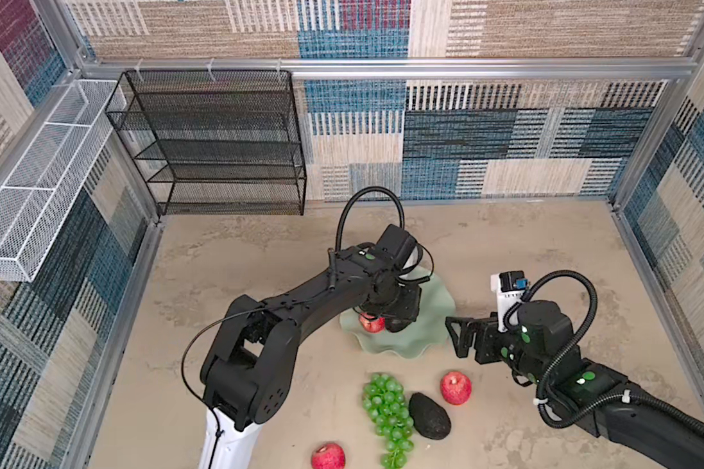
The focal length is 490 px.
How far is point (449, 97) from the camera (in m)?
1.056
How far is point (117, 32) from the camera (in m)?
0.912
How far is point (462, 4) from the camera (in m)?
0.888
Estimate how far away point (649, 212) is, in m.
1.158
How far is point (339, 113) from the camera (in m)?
1.075
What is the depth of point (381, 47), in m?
0.952
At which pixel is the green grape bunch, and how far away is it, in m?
(386, 405), 0.868 m
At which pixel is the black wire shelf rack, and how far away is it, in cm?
(206, 142), 112.9 cm
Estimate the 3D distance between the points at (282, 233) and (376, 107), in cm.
37.1
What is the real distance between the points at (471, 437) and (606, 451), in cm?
23.3
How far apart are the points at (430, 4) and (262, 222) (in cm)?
62.0
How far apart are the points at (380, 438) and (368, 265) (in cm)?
33.4
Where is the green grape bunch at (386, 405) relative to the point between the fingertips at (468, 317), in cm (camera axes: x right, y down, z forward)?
-14.3, 15.9, 1.5
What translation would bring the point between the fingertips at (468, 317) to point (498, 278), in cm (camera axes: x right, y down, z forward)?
2.7, -7.4, -9.2
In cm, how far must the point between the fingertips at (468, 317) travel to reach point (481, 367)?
15.7
